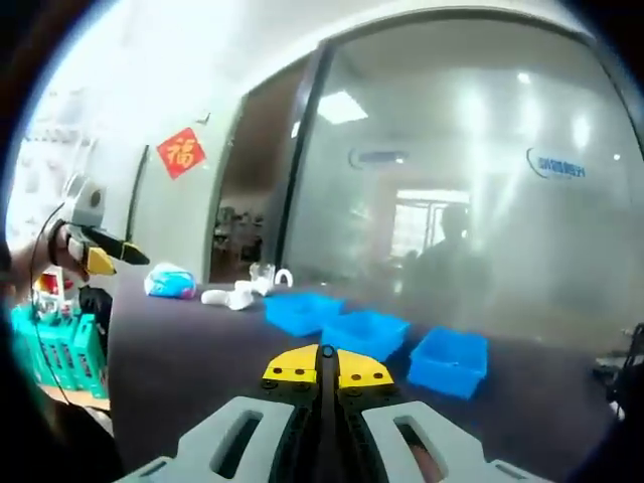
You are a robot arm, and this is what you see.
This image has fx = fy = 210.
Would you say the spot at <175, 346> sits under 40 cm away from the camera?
yep
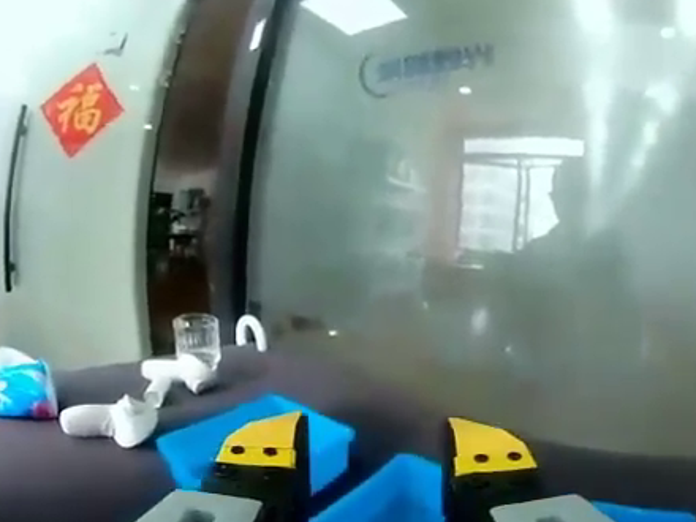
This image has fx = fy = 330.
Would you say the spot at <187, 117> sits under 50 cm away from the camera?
nope
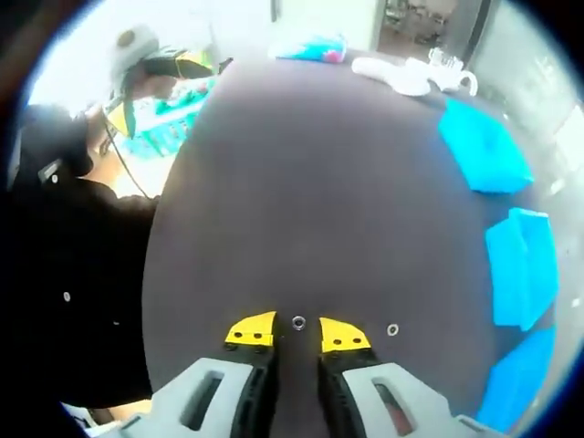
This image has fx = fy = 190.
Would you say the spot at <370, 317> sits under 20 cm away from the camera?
yep
